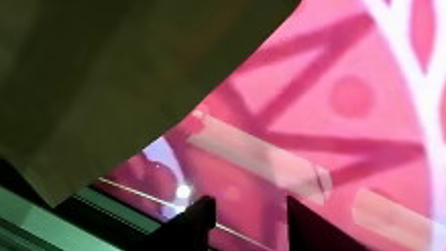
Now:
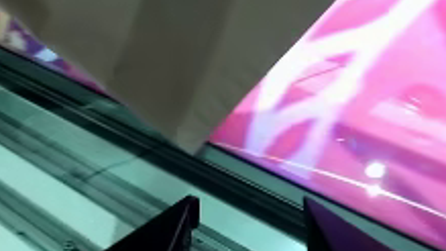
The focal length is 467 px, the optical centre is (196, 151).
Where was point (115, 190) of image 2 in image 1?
out of view
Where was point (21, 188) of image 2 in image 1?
out of view
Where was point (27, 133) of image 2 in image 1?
out of view
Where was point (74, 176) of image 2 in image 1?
out of view
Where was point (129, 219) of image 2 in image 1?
out of view
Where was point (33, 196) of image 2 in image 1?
out of view
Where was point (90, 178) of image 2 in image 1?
out of view
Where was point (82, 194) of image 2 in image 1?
out of view
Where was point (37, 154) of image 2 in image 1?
out of view
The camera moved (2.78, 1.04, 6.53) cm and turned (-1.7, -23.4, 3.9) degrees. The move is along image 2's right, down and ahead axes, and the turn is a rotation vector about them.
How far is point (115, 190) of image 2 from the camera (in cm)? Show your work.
Same point in image 1: out of view, so can't triangulate
Depth by eye ≈ 31.7 cm
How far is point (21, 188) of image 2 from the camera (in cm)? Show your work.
Same point in image 1: out of view, so can't triangulate
Depth by eye ≈ 37.4 cm
